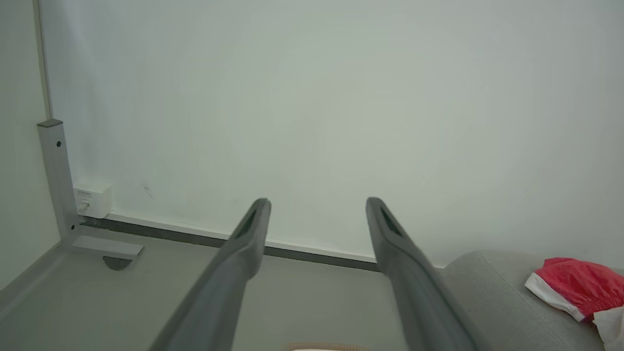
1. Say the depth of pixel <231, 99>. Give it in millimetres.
Pixel <231, 99> sits about 599 millimetres away.
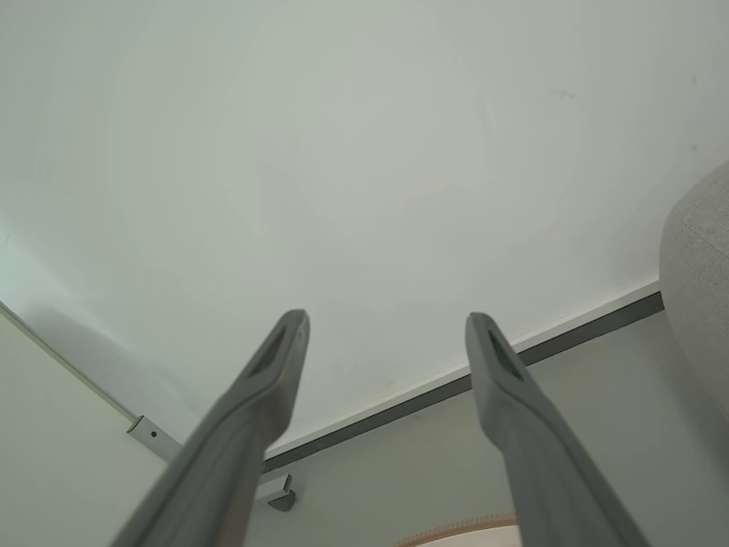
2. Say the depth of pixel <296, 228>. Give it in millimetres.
Pixel <296, 228> sits about 745 millimetres away.
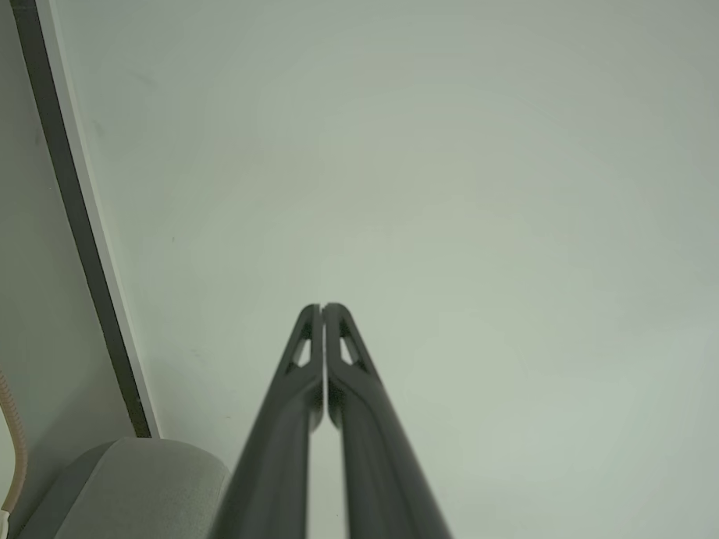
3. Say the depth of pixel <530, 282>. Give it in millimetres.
Pixel <530, 282> sits about 787 millimetres away.
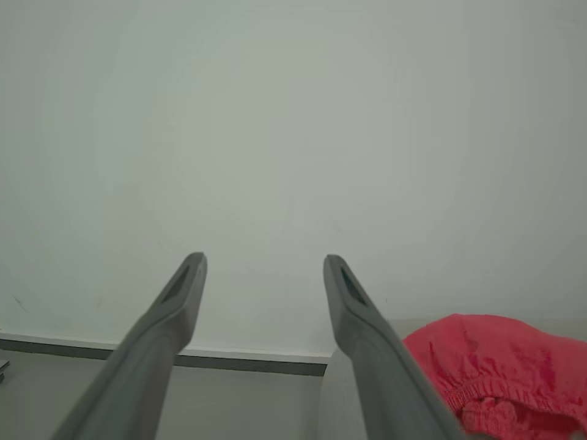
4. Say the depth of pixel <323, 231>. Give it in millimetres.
Pixel <323, 231> sits about 692 millimetres away.
